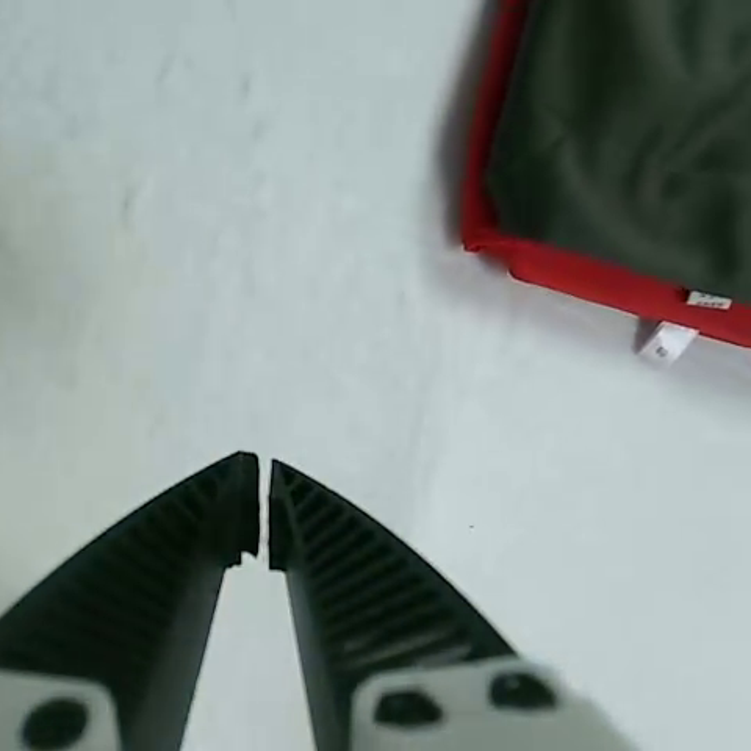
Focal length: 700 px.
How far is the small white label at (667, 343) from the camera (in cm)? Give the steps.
Actual span ~ 1.7 cm
Edges: (654, 362), (681, 326)
Span in the image = sqrt((681 - 654)**2 + (362 - 326)**2) = 45 px
Depth = focal length * actual span / span in the image = 700 * 1.7 / 45 = 26.4 cm
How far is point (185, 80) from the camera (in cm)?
24.5
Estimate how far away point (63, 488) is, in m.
0.23
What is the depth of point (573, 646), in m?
0.25
